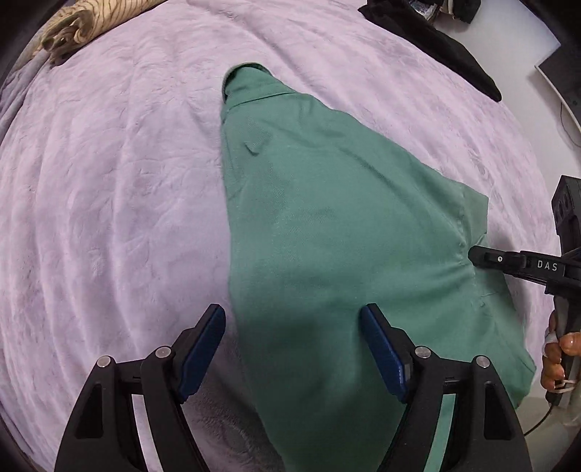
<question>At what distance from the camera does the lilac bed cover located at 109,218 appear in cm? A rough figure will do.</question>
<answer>about 10 cm</answer>
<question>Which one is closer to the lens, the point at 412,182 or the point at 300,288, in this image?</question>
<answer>the point at 300,288</answer>
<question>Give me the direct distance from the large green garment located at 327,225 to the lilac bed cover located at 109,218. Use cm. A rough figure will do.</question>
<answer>about 13 cm</answer>
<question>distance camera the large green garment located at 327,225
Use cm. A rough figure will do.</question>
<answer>about 11 cm</answer>
